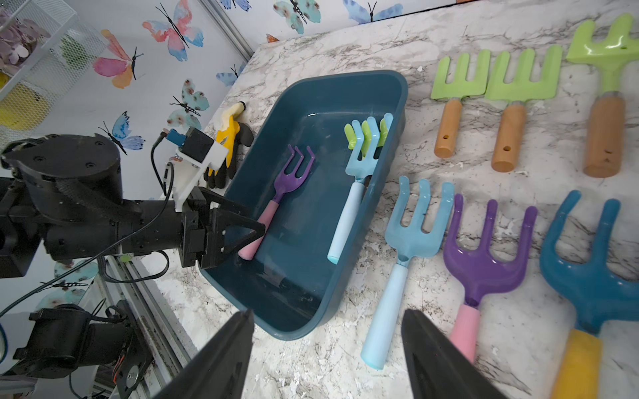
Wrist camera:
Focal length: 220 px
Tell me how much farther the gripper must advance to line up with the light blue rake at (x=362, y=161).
Roughly 25.4 centimeters.
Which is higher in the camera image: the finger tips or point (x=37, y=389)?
The finger tips are higher in the camera image.
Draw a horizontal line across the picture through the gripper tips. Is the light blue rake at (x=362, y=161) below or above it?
The light blue rake at (x=362, y=161) appears above the gripper tips in the picture.
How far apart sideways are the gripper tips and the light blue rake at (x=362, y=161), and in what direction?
Probably 5.8 centimeters to the right.
